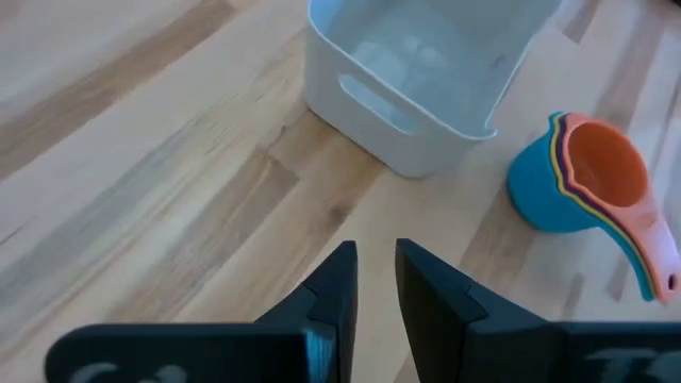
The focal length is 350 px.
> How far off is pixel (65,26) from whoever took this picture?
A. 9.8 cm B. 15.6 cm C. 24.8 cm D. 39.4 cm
C. 24.8 cm
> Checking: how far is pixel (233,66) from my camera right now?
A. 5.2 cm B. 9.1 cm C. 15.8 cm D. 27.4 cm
D. 27.4 cm
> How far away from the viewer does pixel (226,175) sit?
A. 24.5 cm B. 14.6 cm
A. 24.5 cm
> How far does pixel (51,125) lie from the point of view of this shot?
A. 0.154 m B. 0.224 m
B. 0.224 m
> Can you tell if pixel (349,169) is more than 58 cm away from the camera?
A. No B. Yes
A. No
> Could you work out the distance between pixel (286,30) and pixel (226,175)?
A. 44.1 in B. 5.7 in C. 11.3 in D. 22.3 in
B. 5.7 in
